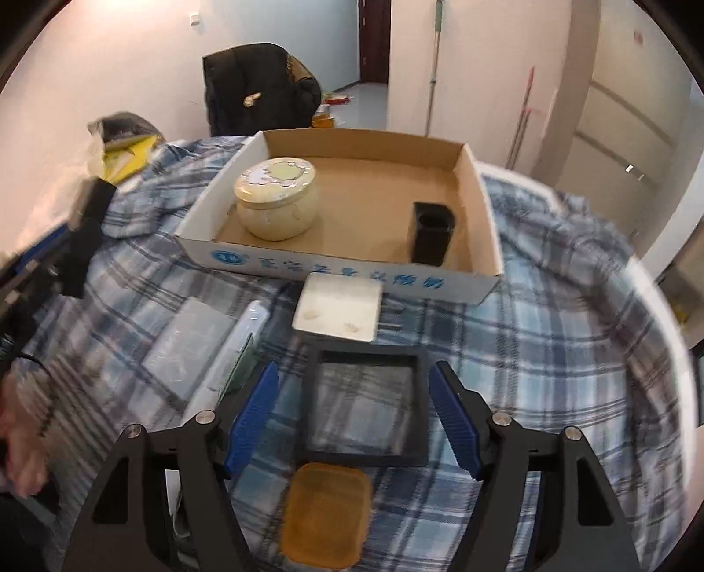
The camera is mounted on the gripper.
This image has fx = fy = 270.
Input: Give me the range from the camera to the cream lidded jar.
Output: 18.4 cm
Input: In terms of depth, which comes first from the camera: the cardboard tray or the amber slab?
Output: The amber slab
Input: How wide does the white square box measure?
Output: 5.0 cm
